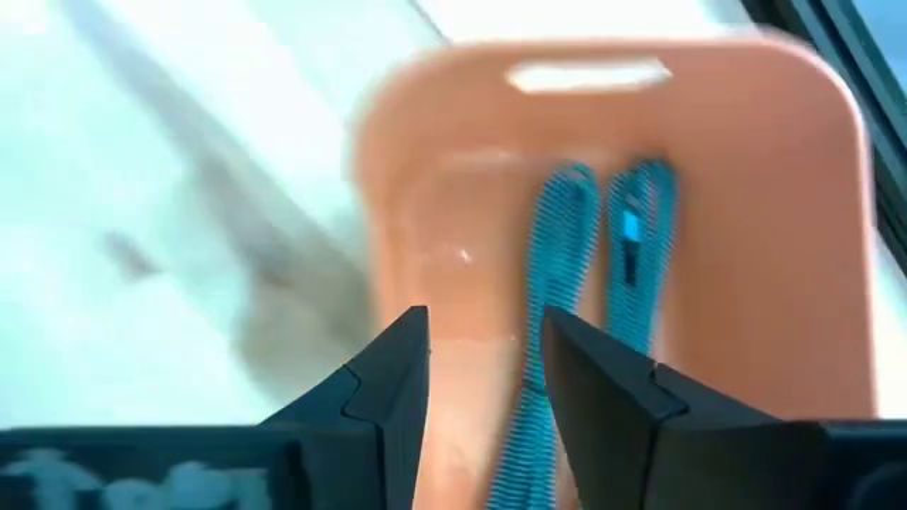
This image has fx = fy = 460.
Depth aside, aligning with the orange bin located at (747, 119) needs a move of 9.4cm to the right and 4.3cm up.
The forward offset of the orange bin located at (747, 119) from the gripper's fingertips along the gripper's axis is 7.2cm.
